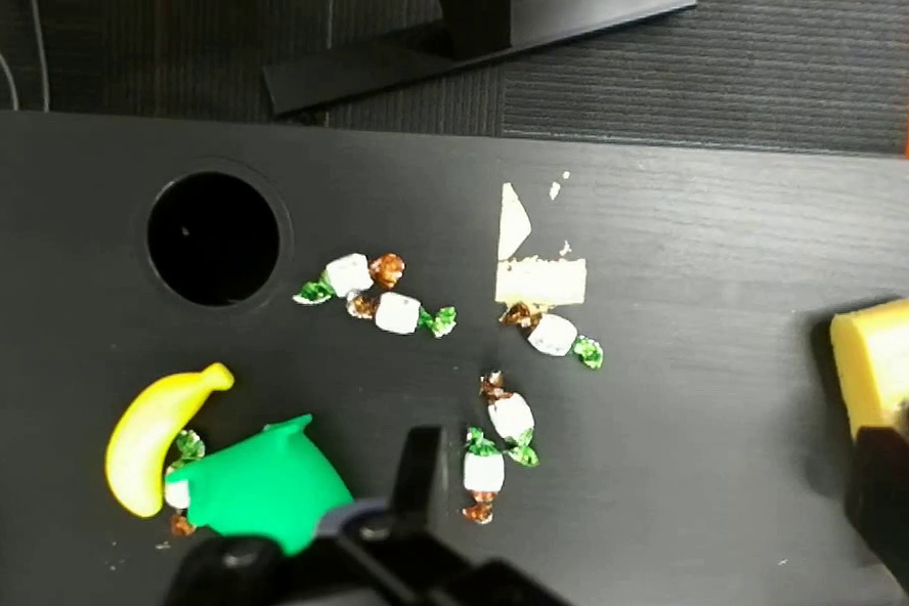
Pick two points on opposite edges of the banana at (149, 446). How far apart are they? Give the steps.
Actual size ~ 8.7 cm
Edge pixels: (118, 502), (192, 372)
Apparent size = sqrt((192 - 118)**2 + (502 - 372)**2) = 150 px
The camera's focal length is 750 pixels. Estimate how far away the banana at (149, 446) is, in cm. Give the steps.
Distance = focal length * actual size / apparent size = 750 * 8.7 / 150 = 43.5 cm
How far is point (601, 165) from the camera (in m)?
0.412
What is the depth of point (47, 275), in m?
0.416
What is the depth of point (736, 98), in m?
1.154
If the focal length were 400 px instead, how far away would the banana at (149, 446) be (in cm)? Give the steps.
Distance = focal length * actual size / apparent size = 400 * 8.7 / 150 = 23.2 cm
